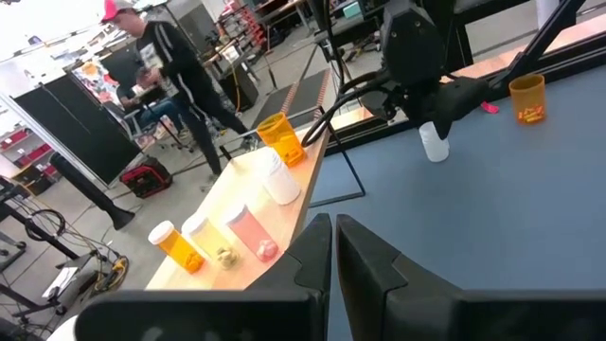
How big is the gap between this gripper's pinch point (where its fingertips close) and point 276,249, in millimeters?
198

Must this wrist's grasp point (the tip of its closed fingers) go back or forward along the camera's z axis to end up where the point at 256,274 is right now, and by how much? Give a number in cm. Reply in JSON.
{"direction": "forward", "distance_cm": 17.8}

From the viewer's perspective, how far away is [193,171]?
11.270ft

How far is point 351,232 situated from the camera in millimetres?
87

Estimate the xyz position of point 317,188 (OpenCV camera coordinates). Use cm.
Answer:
(2.4, 3.1, 60.6)

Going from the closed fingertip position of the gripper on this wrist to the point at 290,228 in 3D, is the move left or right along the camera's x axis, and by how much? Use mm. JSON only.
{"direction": "left", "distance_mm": 26}

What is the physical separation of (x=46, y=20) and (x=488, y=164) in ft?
16.100

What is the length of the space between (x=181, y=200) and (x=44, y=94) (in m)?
2.070

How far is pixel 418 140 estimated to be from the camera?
568 millimetres

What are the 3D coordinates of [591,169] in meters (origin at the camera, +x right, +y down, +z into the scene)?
(0.342, -0.005, 0.363)

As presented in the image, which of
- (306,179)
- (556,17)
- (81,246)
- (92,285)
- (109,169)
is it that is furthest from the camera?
(109,169)

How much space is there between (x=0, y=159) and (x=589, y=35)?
5.177 meters

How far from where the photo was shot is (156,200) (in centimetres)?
331.2

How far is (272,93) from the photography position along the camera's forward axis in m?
4.064

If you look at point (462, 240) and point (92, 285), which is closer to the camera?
point (462, 240)

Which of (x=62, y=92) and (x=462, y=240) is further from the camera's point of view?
(x=62, y=92)

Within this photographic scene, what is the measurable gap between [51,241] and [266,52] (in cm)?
340.0

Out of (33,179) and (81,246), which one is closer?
(81,246)

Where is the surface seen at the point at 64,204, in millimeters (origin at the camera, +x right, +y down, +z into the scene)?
(-2976, 380, 3748)

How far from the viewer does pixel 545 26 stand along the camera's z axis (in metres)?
0.481

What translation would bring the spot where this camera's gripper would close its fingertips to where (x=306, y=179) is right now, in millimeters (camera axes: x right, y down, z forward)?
(-9, -12, 264)

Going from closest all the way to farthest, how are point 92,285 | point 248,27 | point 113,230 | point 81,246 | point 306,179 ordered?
point 306,179 → point 92,285 → point 81,246 → point 113,230 → point 248,27

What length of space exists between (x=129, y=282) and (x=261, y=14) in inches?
146.33

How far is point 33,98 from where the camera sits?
3.313 metres

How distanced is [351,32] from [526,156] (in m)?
0.723

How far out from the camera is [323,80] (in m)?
3.585

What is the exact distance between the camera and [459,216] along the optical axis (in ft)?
1.326
